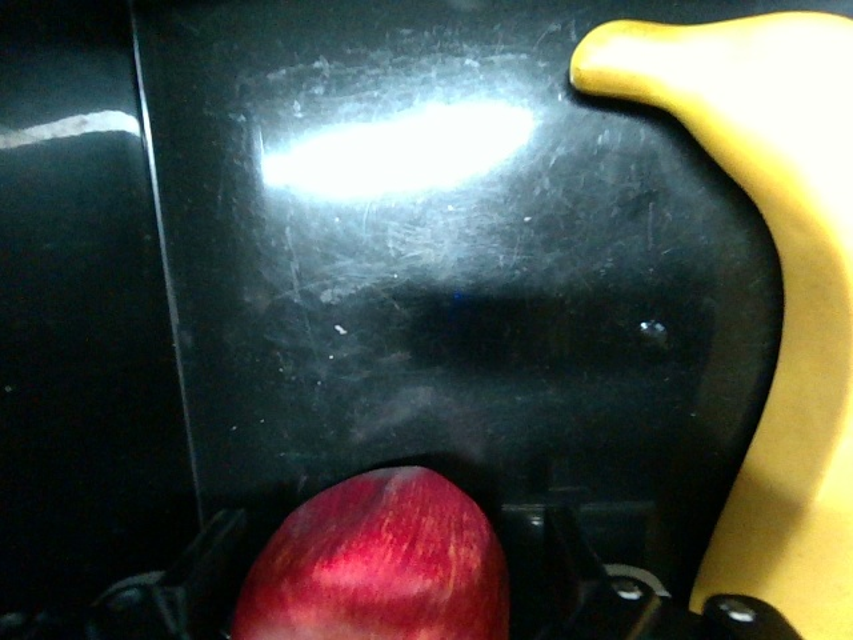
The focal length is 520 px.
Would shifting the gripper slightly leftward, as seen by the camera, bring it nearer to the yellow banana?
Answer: no
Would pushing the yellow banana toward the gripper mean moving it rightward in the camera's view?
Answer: no
